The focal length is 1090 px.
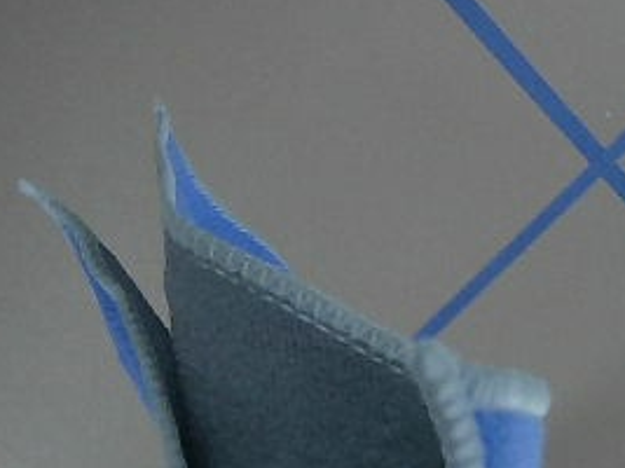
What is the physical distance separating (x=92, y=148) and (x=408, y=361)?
1.114ft

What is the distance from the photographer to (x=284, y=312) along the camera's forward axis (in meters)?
0.144

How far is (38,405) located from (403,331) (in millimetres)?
176

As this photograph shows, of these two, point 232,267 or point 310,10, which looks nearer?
point 232,267

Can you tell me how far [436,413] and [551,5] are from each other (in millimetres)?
383

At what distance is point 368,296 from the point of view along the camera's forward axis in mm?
528

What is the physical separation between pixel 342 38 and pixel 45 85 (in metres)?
0.124

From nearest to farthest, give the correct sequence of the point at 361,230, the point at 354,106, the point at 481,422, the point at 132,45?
the point at 481,422
the point at 132,45
the point at 354,106
the point at 361,230

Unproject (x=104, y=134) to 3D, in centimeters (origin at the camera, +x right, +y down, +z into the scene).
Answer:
(-8.6, -4.1, 45.3)

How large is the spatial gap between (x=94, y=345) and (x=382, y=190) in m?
0.148

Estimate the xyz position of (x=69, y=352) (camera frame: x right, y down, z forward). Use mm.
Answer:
(-109, 53, 496)

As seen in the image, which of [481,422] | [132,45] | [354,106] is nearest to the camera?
[481,422]

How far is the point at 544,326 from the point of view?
56.9 cm

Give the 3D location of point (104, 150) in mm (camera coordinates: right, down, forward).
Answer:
(-86, -35, 456)

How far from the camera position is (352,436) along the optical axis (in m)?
0.141

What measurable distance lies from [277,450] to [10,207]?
33.1 cm

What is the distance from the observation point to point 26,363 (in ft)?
1.614

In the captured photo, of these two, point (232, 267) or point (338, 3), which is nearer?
point (232, 267)

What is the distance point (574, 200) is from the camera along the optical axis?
1.760ft

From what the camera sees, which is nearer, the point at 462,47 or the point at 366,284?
the point at 462,47

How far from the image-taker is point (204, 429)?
16.1 centimetres

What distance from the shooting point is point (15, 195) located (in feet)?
1.492

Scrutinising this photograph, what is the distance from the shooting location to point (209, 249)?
0.508 ft
